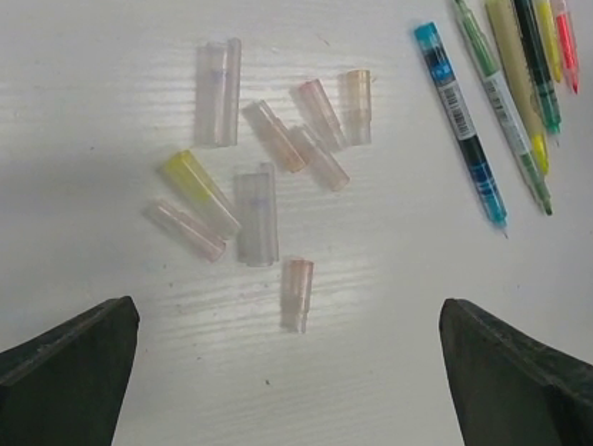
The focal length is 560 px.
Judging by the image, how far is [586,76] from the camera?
32.5 cm

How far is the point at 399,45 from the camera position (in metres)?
0.266

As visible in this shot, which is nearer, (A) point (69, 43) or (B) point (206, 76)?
(A) point (69, 43)

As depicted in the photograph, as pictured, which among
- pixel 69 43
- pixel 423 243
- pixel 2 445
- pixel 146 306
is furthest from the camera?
pixel 423 243

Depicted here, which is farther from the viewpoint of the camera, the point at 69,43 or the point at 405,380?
the point at 405,380

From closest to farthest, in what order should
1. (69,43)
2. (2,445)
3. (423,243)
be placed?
(2,445), (69,43), (423,243)

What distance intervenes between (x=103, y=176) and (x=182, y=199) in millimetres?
31

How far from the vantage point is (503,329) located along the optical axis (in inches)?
4.53

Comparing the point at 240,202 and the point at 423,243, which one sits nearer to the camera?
the point at 240,202

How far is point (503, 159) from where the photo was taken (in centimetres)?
30.3

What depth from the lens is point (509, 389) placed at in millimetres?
100

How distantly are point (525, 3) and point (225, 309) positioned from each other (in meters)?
0.218

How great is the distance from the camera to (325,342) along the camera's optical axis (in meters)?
0.264

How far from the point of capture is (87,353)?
4.70 inches

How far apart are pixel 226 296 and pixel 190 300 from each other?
0.61 inches

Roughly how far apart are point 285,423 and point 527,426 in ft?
0.601

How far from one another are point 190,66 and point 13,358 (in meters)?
0.150

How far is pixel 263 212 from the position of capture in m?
0.243

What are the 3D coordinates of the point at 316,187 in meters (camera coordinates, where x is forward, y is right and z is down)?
(0.253, 0.009, -0.016)

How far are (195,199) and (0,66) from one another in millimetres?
82

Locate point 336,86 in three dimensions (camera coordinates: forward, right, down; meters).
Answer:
(0.253, 0.018, -0.061)

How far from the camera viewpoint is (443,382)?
0.987 ft

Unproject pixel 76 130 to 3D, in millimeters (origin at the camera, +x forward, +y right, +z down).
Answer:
(208, -81, -34)
